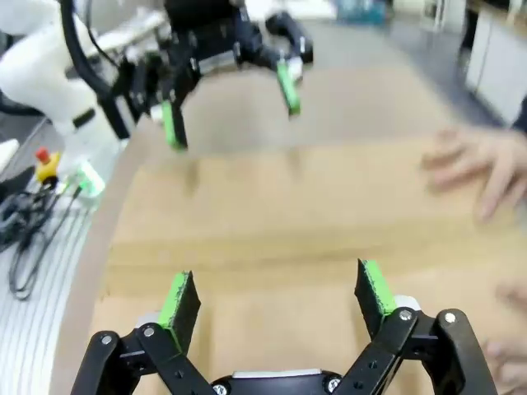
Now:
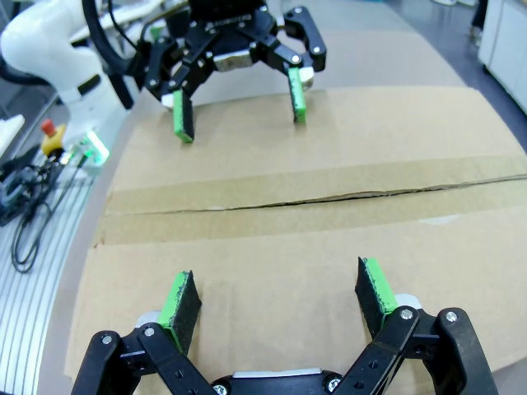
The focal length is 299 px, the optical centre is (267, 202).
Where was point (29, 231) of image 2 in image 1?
[26, 258]
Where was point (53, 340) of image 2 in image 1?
[59, 371]
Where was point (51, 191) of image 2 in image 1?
[47, 219]
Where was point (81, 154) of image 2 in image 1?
[76, 185]
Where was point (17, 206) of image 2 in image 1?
[13, 232]
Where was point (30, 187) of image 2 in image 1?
[26, 214]
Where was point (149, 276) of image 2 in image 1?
hidden
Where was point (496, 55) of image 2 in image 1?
[484, 81]
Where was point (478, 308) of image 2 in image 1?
hidden
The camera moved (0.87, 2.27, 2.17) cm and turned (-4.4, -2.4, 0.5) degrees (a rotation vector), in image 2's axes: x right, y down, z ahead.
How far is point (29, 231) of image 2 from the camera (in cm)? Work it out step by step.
In image 1: (26, 258)
Lens distortion: too large to triangulate
Estimated depth ≈ 44.7 cm
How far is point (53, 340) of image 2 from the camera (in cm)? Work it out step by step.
In image 1: (59, 371)
Lens distortion: too large to triangulate
Estimated depth ≈ 22.2 cm
